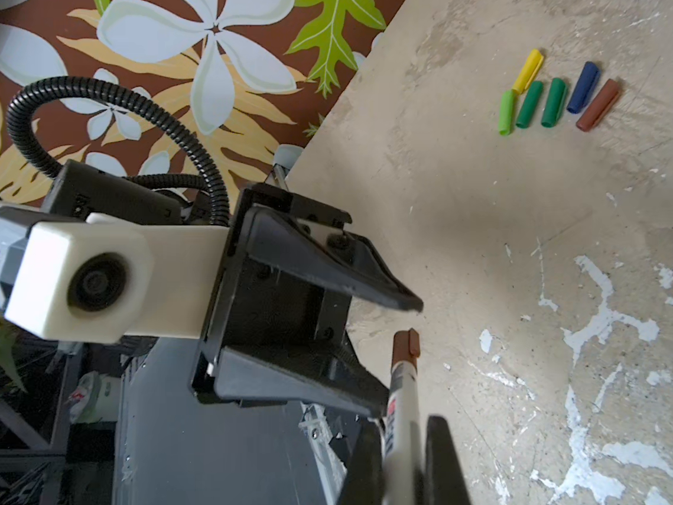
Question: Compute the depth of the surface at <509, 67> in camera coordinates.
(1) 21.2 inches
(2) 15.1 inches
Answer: 2

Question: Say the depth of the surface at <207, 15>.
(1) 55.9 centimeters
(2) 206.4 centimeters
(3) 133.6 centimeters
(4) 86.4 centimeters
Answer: 1

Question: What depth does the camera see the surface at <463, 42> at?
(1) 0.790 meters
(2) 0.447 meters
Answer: 2

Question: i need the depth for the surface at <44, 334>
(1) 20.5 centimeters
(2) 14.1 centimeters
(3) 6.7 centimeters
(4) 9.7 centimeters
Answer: 2

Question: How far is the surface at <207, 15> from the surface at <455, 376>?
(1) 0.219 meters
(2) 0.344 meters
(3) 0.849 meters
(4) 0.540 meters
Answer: 4

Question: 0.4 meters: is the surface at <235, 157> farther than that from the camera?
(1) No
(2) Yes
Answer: 2

